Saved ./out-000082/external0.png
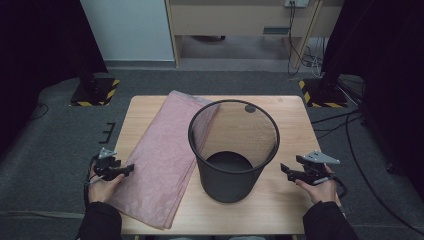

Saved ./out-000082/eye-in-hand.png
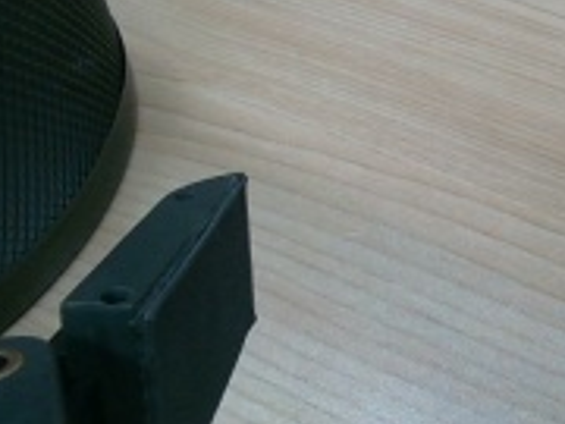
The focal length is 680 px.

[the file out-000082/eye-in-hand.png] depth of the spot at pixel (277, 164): 20.9 cm
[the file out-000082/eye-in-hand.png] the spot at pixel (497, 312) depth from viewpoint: 16.5 cm
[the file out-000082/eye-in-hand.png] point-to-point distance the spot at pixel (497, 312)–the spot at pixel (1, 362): 12.3 cm
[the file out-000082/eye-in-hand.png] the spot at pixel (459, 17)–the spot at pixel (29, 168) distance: 14.5 cm
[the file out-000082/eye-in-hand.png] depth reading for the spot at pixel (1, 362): 7.2 cm
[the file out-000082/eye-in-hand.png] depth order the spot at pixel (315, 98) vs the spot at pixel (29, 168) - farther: The spot at pixel (315, 98)
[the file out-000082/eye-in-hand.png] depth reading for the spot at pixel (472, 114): 20.5 cm
